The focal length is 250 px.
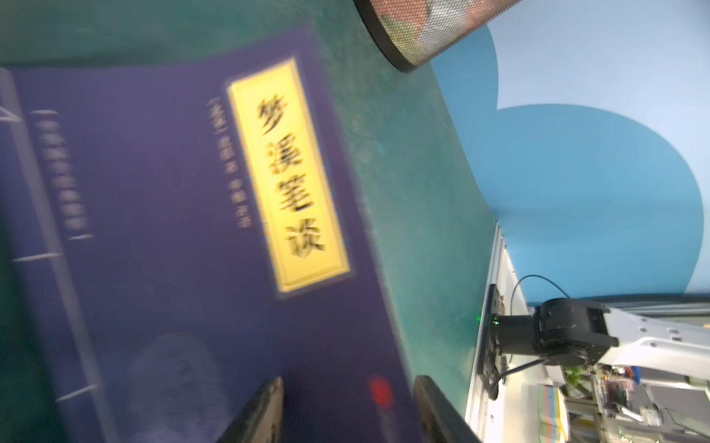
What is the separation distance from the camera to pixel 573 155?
1.602ft

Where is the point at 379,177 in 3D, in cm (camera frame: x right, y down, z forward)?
(3.1, -5.2, 27.0)

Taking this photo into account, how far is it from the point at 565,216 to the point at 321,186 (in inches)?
26.57

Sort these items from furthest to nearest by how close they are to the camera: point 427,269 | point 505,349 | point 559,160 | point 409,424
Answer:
1. point 559,160
2. point 505,349
3. point 427,269
4. point 409,424

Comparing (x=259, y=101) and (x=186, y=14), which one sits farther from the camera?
(x=186, y=14)

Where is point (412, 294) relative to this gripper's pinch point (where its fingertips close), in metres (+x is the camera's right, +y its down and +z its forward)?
(0.067, 0.018, 0.180)

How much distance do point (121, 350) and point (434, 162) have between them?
0.397 m

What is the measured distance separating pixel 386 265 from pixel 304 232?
165 millimetres

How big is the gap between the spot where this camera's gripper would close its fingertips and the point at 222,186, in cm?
8.8

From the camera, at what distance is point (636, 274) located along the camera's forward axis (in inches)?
22.54

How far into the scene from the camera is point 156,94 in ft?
0.398

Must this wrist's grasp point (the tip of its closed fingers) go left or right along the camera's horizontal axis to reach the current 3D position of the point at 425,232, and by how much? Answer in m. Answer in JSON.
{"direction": "right", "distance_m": 0.097}

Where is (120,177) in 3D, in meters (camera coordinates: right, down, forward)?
(-0.097, -0.020, 0.104)

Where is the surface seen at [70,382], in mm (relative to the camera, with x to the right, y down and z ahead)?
(-104, 53, 92)

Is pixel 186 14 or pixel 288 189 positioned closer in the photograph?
pixel 288 189

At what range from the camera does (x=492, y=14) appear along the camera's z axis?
288 mm

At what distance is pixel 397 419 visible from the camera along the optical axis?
0.089 meters

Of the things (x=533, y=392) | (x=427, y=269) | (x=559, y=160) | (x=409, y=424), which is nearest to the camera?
(x=409, y=424)

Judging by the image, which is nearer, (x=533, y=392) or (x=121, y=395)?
(x=121, y=395)

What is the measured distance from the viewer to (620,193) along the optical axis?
0.495 metres

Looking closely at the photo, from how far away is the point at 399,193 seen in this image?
295 mm

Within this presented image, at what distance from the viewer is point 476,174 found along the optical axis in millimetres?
564

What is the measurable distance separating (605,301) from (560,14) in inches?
25.19

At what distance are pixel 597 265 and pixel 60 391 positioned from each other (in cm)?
86.3

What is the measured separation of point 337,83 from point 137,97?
0.171 meters

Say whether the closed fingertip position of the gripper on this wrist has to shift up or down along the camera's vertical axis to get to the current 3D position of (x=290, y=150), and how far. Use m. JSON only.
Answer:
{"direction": "up", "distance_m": 0.079}

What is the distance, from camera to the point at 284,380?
0.098m
